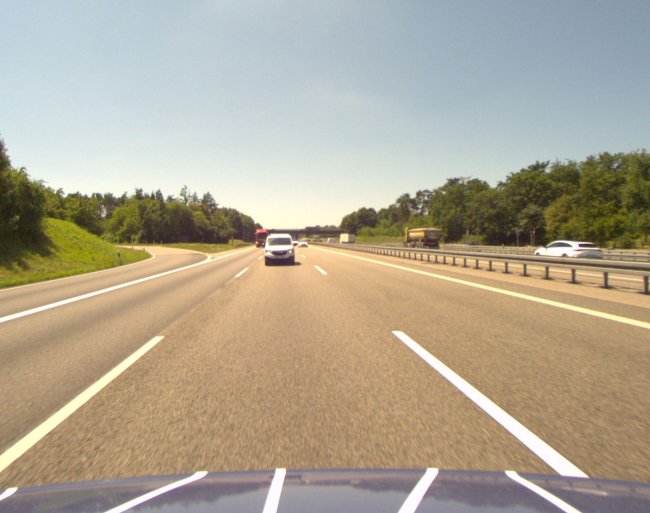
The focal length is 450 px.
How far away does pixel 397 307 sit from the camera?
10.6 metres

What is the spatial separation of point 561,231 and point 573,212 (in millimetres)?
4841

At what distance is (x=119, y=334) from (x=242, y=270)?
15.6 m

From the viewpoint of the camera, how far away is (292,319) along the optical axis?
915 cm

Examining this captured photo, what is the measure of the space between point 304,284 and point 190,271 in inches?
361

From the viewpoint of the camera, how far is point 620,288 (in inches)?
562

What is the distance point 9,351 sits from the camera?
6.49 metres

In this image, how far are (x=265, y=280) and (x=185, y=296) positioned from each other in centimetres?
483

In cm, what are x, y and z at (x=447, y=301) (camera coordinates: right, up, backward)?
(297, -111, -1162)

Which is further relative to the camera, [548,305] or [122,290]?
[122,290]

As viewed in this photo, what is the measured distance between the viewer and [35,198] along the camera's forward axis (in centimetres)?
2852

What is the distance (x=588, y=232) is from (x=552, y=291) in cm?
6270

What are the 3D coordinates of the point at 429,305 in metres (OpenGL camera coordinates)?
(2.38, -1.15, -10.90)

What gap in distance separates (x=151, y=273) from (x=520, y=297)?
17302mm

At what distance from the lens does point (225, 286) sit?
15.6 m

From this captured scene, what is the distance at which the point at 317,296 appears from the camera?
12.7m

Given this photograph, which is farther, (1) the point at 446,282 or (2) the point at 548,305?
(1) the point at 446,282

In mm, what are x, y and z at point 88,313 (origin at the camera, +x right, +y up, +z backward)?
(-5567, -1323, -9959)

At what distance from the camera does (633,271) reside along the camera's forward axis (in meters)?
11.3

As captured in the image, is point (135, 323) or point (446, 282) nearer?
point (135, 323)

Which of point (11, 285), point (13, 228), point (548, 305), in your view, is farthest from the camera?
point (13, 228)

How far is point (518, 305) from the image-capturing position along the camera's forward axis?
11.0m

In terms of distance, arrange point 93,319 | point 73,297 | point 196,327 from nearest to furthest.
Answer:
point 196,327 < point 93,319 < point 73,297
